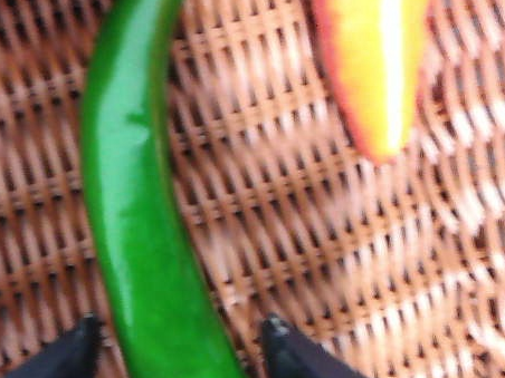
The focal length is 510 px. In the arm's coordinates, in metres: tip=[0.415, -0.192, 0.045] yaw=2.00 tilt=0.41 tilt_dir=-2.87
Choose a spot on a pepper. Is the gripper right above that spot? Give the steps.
Pepper: pixel (152, 251)
Where the gripper would land: (185, 350)
Error right in the image ≈ -0.009 m
Error up in the image ≈ 0.024 m
Image right, in the arm's axes = (cos(yaw), sin(yaw)) = (cos(2.00), sin(2.00)) = (-0.416, 0.909)
Image up, in the arm's axes = (-sin(yaw), cos(yaw)) = (-0.909, -0.416)
Move = error right · image right + error up · image up = -0.009 · (-0.416, 0.909) + 0.024 · (-0.909, -0.416) = (-0.018, -0.018) m
Goal = tip + move = (0.415, -0.192) + (-0.018, -0.018) = (0.397, -0.210) m
Length of the move = √((-0.018)² + (-0.018)²) = 0.025 m
Lined up (within 0.02 m)? 0.025 ≥ 0.02, so no
